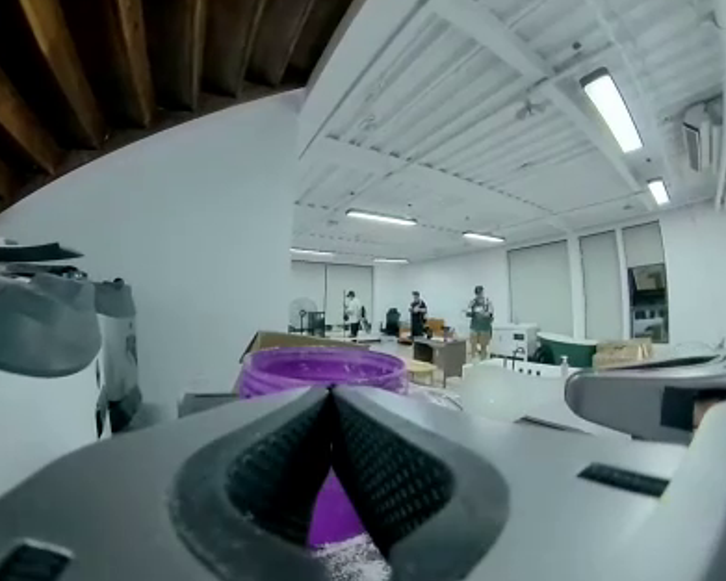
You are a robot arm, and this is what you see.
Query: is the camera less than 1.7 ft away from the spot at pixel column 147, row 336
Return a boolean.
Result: false
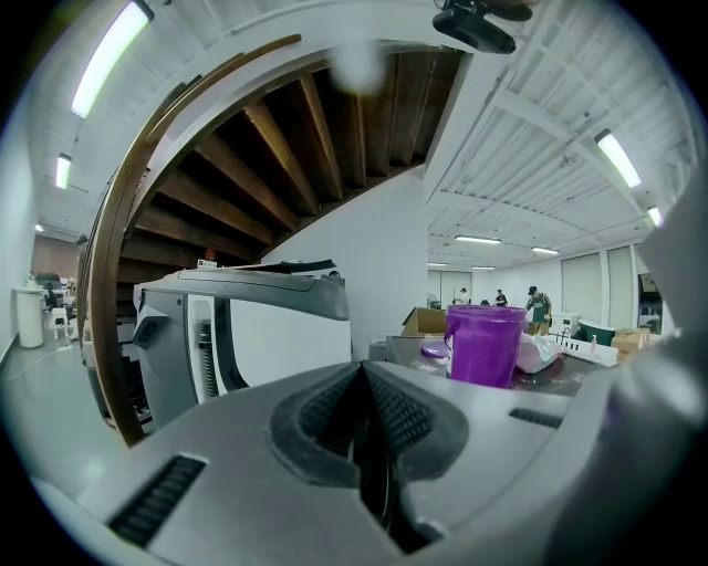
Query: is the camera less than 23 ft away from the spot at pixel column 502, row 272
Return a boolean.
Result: true
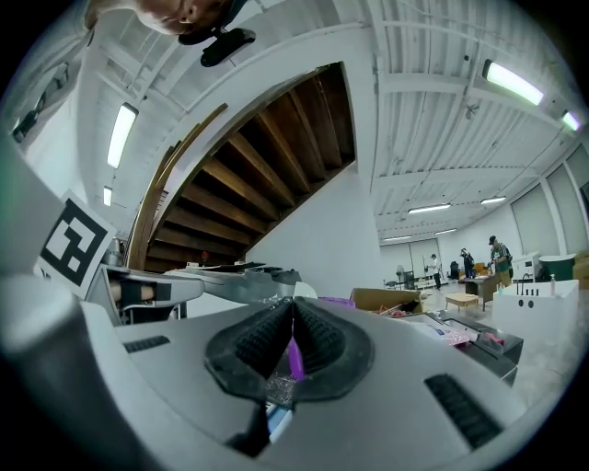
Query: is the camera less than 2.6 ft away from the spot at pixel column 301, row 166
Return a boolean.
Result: false
